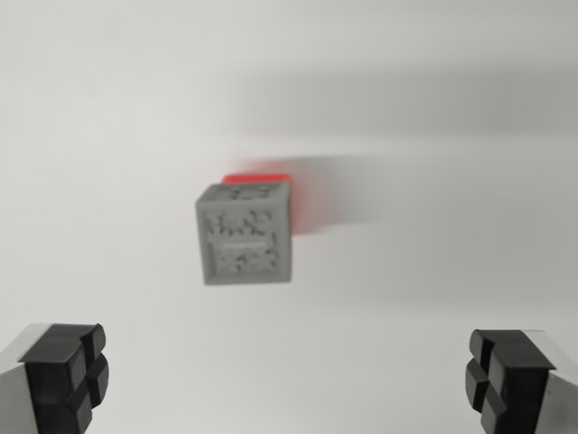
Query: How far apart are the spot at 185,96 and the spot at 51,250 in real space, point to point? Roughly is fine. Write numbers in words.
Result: Seven inches.
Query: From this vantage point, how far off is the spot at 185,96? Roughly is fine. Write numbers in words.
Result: Fourteen inches.
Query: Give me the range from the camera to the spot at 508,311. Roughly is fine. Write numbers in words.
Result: Sixteen inches.
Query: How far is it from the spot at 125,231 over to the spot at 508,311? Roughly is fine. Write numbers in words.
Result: Thirteen inches.
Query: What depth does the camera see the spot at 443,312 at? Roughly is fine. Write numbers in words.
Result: Sixteen inches.
